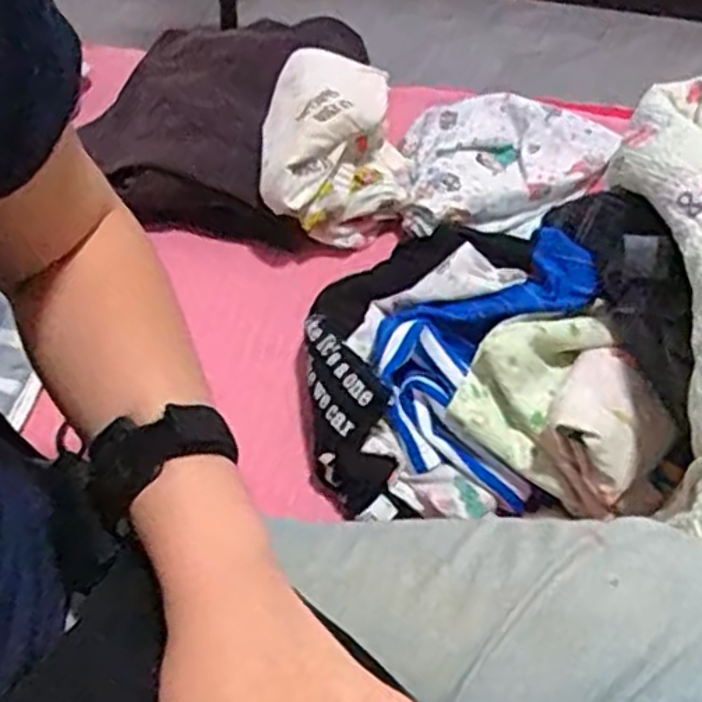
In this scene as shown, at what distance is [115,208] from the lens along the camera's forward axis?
17.53 inches

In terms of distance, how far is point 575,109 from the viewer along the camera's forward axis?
971 mm

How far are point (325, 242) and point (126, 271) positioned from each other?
15.67 inches

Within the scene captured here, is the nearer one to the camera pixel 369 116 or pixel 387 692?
pixel 387 692

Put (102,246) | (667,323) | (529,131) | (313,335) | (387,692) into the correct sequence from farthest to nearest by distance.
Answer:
1. (529,131)
2. (313,335)
3. (667,323)
4. (102,246)
5. (387,692)

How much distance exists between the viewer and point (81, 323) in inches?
16.49

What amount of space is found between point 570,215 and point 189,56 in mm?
448

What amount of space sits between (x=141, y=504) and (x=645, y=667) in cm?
24.2

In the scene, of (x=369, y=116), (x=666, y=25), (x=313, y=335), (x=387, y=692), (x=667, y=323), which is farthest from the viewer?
(x=666, y=25)

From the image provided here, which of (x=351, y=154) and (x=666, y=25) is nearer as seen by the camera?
(x=351, y=154)

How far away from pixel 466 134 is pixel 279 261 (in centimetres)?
25.5

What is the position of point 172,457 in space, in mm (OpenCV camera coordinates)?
(-82, 49, 393)

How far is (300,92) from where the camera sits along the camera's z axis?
2.602 ft

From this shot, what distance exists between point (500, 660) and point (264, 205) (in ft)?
1.664

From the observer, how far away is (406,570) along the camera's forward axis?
455 mm

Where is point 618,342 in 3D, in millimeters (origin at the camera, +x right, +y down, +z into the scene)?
(215, -7, 674)

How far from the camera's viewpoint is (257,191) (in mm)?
802

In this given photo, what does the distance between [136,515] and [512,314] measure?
15.28 inches

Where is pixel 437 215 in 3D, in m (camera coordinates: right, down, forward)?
(0.083, -0.130, 0.809)

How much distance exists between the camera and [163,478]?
15.36 inches

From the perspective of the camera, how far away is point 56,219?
42.3 cm

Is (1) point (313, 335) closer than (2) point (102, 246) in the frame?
No

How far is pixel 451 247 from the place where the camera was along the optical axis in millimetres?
726
